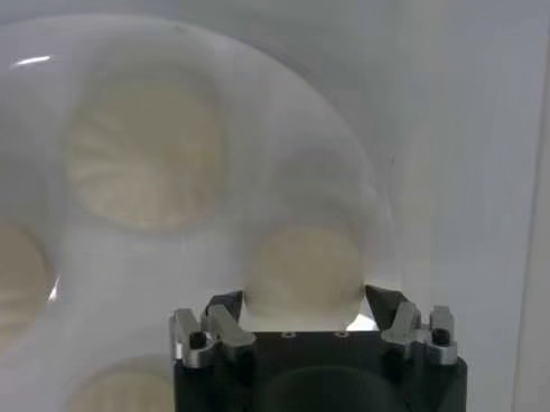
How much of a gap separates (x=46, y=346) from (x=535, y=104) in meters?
0.39

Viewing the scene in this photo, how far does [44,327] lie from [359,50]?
0.26 metres

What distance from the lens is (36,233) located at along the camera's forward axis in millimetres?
198

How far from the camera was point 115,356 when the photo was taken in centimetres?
21.7

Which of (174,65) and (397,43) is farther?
(397,43)

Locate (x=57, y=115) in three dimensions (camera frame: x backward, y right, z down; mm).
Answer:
(-190, -109, -45)

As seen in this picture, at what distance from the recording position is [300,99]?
0.22m

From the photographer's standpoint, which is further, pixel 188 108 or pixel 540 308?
pixel 540 308

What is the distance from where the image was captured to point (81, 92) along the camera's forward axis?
0.19 metres

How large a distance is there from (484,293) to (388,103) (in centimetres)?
18.0

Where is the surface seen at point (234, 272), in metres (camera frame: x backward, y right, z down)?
(-0.238, -0.026, 0.043)

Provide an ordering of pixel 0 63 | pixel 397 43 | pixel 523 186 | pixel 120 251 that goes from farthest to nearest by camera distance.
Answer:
1. pixel 523 186
2. pixel 397 43
3. pixel 120 251
4. pixel 0 63

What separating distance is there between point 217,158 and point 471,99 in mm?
204

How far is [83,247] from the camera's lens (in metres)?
0.21

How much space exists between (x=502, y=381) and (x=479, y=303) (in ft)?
0.27

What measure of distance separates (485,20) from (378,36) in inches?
3.88

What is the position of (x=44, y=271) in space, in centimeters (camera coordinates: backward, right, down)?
(-20.1, -12.4, 3.5)

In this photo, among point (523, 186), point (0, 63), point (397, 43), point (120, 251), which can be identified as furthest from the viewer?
point (523, 186)

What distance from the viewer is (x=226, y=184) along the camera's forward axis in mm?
226

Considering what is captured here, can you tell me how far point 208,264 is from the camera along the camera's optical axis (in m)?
0.23

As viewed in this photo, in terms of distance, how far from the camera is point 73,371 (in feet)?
0.69

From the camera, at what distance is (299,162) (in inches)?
9.07

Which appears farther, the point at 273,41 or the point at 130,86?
the point at 273,41
